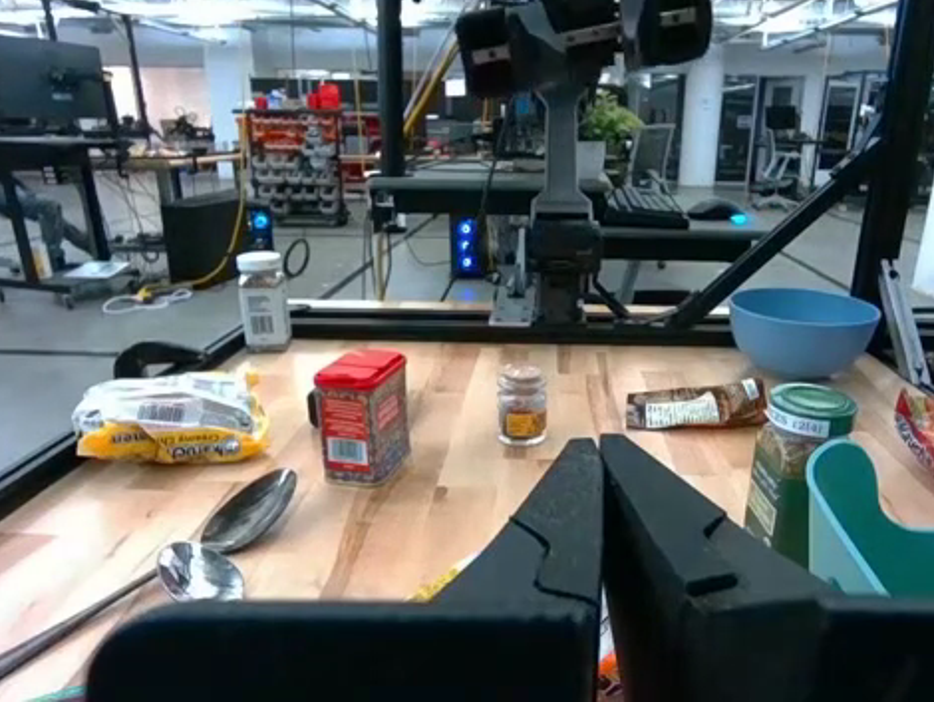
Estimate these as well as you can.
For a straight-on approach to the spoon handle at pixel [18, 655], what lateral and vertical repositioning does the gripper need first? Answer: 0.258 meters left, then 0.186 meters down.
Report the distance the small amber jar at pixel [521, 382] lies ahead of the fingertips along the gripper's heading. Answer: Approximately 0.374 meters.
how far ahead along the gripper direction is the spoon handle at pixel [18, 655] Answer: Approximately 0.140 meters.
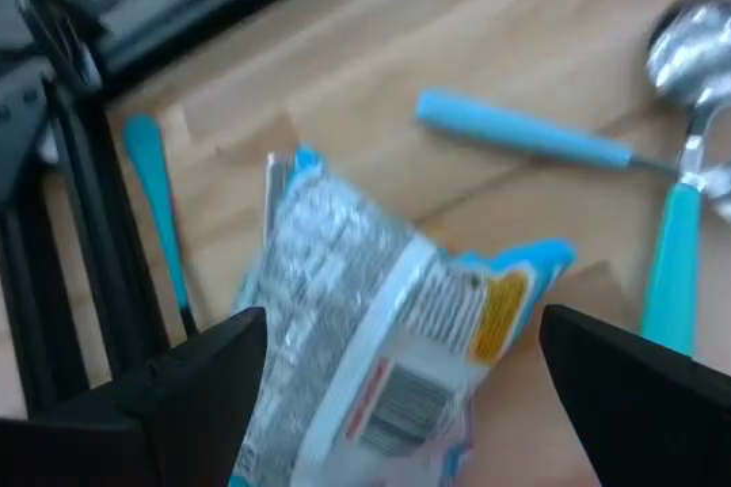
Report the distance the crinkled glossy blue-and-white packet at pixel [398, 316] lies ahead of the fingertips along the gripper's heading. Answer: Approximately 0.025 meters.
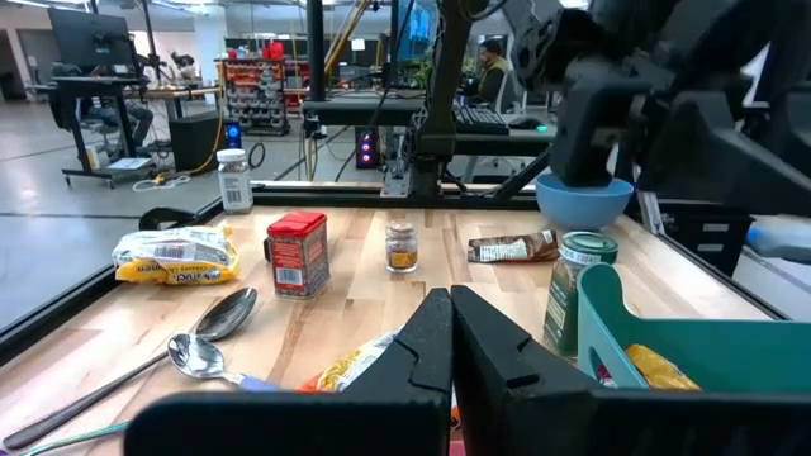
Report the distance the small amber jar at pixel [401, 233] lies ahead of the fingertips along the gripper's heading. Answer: Approximately 0.377 meters.
